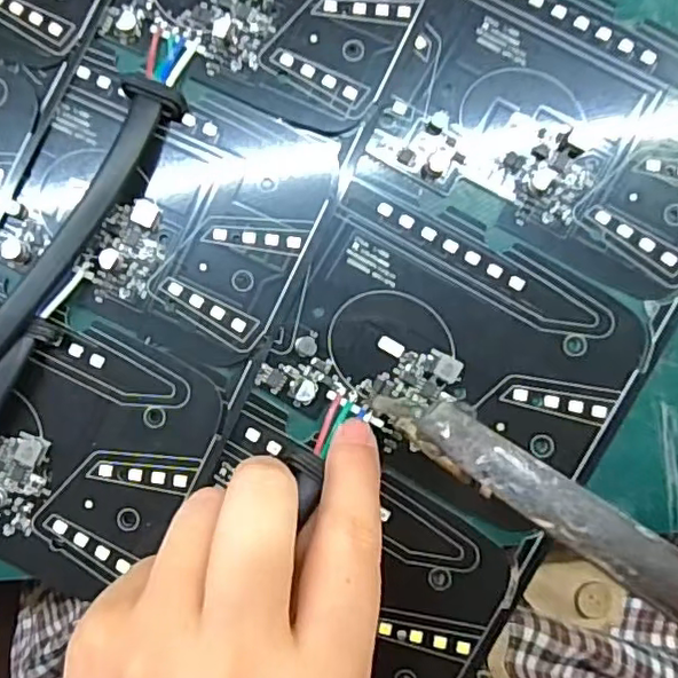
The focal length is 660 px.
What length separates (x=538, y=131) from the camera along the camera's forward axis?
213 mm

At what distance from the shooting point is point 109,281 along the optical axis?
197 millimetres

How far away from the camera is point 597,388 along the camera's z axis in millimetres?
213

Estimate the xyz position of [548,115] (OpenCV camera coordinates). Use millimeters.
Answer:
(61, -69, 214)

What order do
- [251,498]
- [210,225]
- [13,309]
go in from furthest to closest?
[210,225] > [13,309] > [251,498]

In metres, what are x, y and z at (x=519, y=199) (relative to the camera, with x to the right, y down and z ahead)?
(0.052, -0.043, 0.213)

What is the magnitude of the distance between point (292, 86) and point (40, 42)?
8.2 cm

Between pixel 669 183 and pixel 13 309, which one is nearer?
pixel 13 309

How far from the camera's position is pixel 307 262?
0.204m

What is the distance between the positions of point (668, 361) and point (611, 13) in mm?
108

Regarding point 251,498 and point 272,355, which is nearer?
point 251,498

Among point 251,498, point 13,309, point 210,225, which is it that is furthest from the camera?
point 210,225

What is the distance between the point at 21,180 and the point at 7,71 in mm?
36

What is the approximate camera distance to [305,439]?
203 mm

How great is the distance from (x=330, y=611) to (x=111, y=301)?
0.110 meters

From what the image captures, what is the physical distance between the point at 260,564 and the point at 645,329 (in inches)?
5.37

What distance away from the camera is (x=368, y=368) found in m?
0.206

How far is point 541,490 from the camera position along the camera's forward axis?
160 millimetres

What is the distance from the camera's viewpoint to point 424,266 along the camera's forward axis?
0.684ft

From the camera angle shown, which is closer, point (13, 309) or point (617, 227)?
point (13, 309)

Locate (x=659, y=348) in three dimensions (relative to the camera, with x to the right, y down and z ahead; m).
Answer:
(0.091, 0.002, 0.215)

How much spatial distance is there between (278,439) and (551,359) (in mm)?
85

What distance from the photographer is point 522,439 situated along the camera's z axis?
20.9 cm
